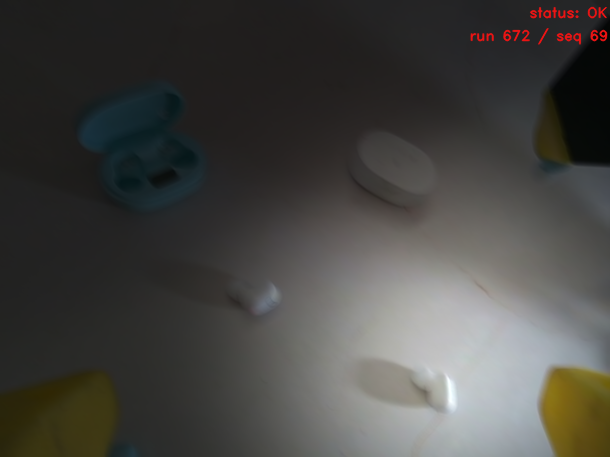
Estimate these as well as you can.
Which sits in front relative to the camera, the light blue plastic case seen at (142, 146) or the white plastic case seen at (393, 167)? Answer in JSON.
{"value": "light blue plastic case"}
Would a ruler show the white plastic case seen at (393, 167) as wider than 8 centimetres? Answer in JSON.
{"value": false}
